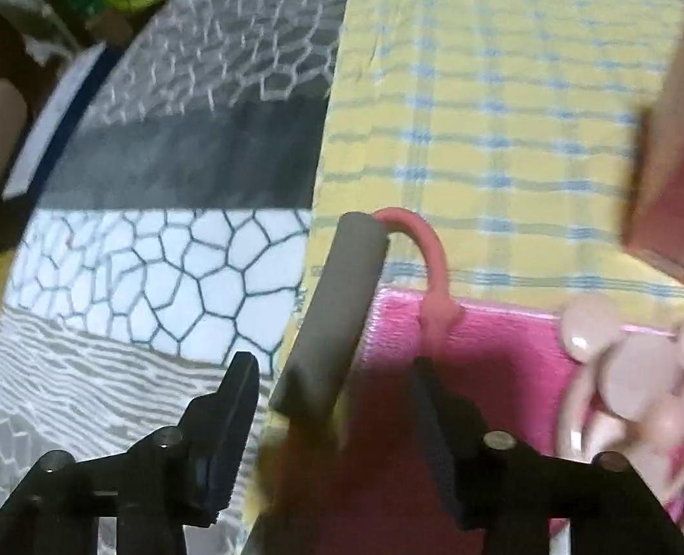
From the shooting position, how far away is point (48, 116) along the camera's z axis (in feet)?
2.011

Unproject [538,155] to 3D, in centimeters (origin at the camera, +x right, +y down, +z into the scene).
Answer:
(11.3, -6.8, 20.1)

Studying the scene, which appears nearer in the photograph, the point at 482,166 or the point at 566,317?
the point at 566,317

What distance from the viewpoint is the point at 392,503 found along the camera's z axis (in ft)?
0.510

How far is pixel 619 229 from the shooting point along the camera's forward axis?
0.174 metres

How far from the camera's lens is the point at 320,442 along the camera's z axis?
0.173 m

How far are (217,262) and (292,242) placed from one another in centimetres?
4.8

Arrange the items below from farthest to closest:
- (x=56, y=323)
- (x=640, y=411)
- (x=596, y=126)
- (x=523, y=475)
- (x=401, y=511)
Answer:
(x=56, y=323) > (x=596, y=126) > (x=401, y=511) > (x=640, y=411) > (x=523, y=475)

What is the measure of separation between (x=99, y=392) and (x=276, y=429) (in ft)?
0.418

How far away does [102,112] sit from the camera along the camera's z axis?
328 millimetres

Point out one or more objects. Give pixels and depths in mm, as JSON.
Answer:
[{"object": "pink mat", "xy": [503, 367], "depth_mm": 165}, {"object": "pink hand fan", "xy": [646, 380], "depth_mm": 116}, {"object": "yellow checked cloth", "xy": [503, 121], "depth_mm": 214}]

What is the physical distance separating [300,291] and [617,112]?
0.231 meters

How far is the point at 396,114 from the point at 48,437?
12.87 inches

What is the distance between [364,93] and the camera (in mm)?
245

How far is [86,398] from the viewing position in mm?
215

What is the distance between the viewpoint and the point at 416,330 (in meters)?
0.181

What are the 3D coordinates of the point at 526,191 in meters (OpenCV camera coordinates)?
(0.099, -0.045, 0.195)

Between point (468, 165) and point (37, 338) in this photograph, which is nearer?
point (468, 165)
